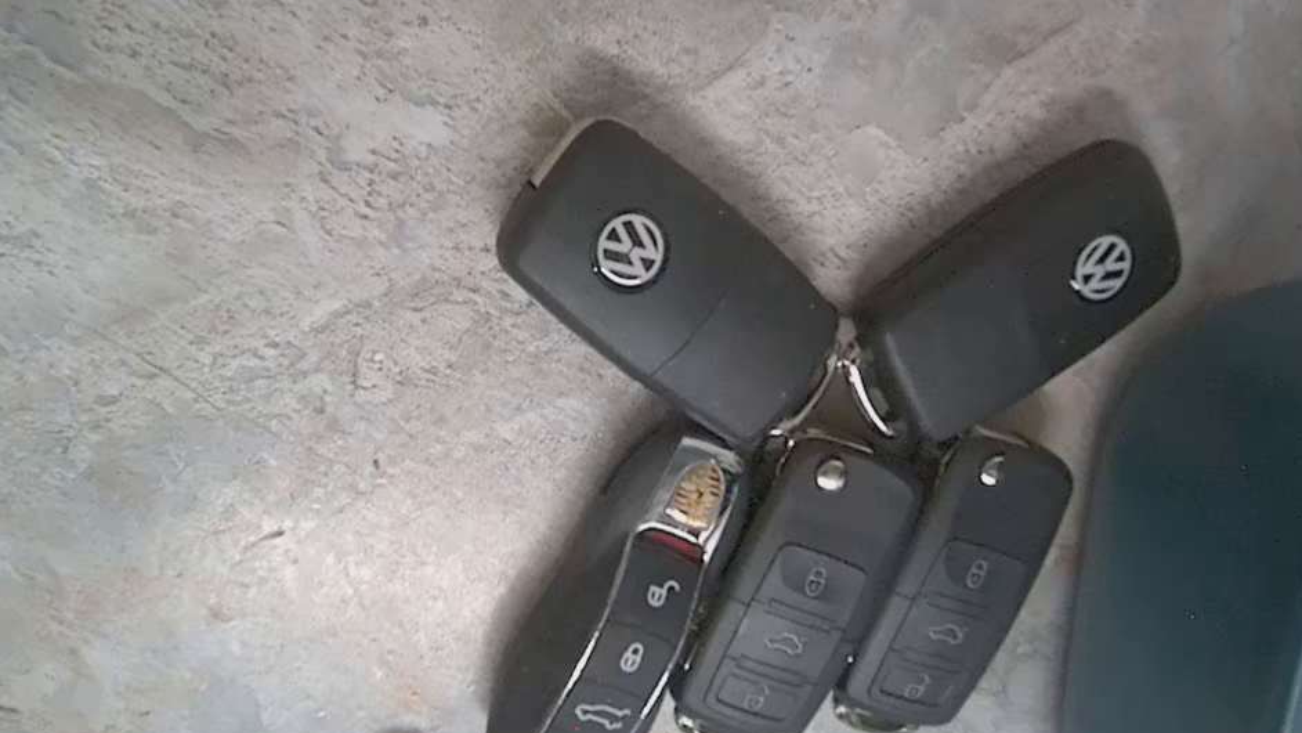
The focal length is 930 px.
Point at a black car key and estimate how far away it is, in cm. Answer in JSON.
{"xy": [625, 246], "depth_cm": 15.6}
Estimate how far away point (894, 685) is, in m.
0.192
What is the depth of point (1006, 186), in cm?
18.5
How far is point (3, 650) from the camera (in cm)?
17.1
